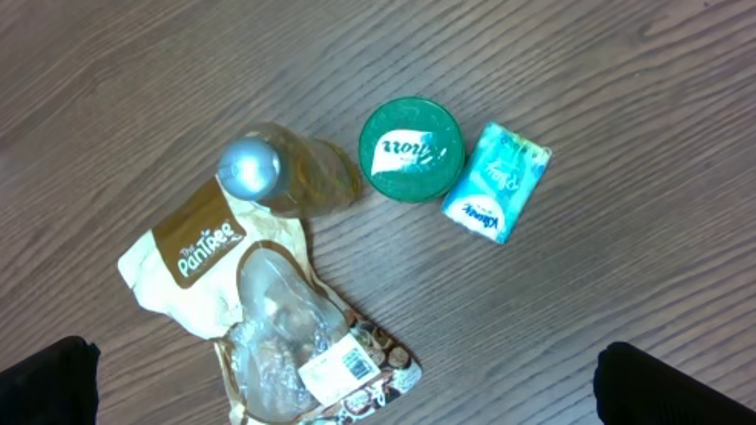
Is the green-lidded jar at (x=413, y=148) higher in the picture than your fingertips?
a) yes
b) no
a) yes
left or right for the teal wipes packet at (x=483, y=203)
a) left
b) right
b) right
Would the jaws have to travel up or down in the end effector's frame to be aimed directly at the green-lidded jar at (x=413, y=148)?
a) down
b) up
a) down
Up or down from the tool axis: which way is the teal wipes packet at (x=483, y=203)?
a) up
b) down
b) down
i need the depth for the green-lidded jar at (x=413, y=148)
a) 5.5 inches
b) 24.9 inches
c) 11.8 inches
c) 11.8 inches
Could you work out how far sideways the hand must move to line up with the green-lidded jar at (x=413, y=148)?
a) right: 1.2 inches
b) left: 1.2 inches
a) right: 1.2 inches
